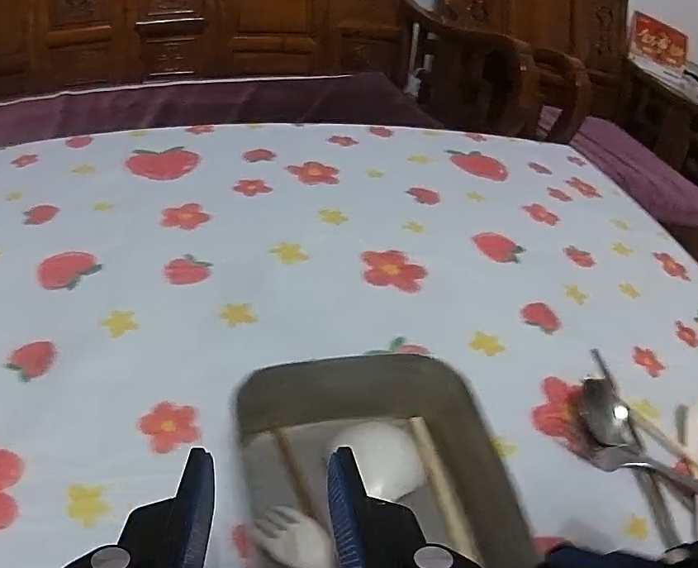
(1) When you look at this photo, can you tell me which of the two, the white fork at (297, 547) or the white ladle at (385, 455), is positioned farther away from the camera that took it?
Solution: white ladle
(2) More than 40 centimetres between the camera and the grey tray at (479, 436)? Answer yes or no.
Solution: No
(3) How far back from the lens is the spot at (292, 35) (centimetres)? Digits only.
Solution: 114.3
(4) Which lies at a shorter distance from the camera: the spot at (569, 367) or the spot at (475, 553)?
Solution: spot at (475, 553)
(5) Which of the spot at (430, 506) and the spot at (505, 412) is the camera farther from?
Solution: spot at (505, 412)
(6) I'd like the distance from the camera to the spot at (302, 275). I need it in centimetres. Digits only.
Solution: 39.1
